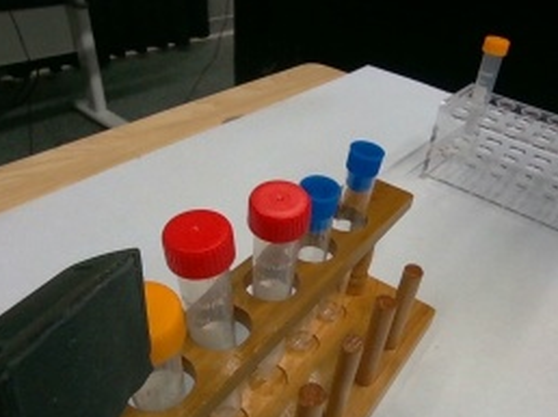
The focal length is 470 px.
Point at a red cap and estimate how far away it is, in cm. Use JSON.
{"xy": [200, 247], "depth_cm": 13.2}
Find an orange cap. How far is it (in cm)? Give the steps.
Location: (165, 305)
Edge pixels: (162, 286), (170, 357)
Size in the image = sqrt((170 - 162)**2 + (357 - 286)**2) = 71 px
Real size ~ 2.0 cm
Distance from the camera = focal length * real size / size in the image = 470 * 2.0 / 71 = 13.2 cm
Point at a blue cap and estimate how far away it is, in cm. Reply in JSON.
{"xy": [323, 191], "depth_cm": 18.3}
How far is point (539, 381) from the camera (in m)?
0.276
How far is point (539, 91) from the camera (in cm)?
98.3
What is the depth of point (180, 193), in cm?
38.2
